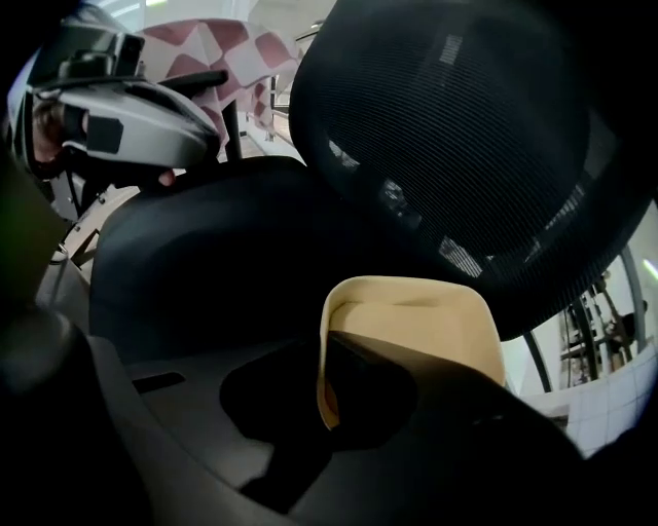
**From where this photo was taken, how far away is the point at (234,189) (centimeters)? Just the number.**
21.3

**I need to know which of the point at (261,182) and the point at (189,209) is farther from the camera.**
point at (261,182)

**Camera distance of the point at (257,194) (centimeters)? Just the number.**
22.0

**Calculate the distance from the point at (234,189) to the point at (261,182). (in centimeters) Just the number.**
4.5

**Looking at this photo, what's the depth of the point at (219,217) (centimeters)? Just the number.**
18.9

**distance from camera to the point at (291,162) (centimeters)? Just the number.**
28.3

**From this vantage point, how far off is the point at (344,113) (centimeters)? Just the number.**
17.2

**Between the point at (291,162) and the point at (189,209), what's the distance (centimeters)? Just the number.**
20.5

